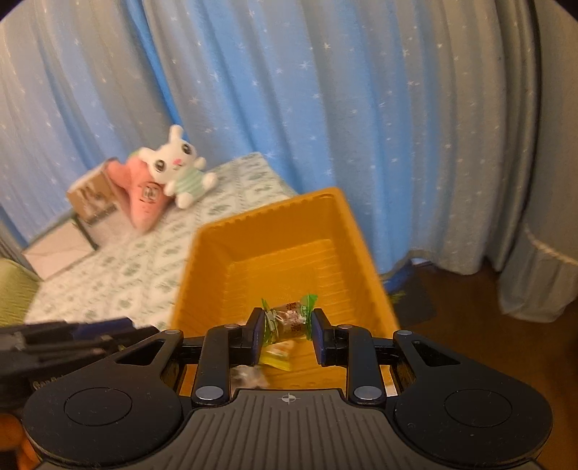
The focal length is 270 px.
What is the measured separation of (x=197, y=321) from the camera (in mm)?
288

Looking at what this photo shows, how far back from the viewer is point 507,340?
793mm

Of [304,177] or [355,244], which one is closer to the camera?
[355,244]

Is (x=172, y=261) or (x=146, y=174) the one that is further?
(x=146, y=174)

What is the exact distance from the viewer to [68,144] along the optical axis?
71.0cm

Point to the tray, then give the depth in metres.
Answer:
(267, 213), 0.371 metres

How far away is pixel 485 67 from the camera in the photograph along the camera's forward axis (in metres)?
0.513

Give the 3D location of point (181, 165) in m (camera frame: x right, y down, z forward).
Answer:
(-0.239, -0.192, 0.557)

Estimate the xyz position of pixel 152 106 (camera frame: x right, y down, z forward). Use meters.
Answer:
(-0.383, -0.408, 0.622)

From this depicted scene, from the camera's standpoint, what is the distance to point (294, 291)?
335 millimetres

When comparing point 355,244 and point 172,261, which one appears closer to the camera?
point 355,244

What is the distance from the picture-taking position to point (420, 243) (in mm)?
1121

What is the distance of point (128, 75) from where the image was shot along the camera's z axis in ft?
1.783

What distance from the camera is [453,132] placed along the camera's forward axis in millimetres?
739

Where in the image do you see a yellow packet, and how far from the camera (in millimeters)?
(277, 356), 258 millimeters

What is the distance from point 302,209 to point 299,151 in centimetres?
52.9

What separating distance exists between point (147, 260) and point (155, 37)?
0.608 meters

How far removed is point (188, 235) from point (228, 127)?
387 millimetres

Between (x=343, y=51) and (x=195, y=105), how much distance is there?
17.18 inches
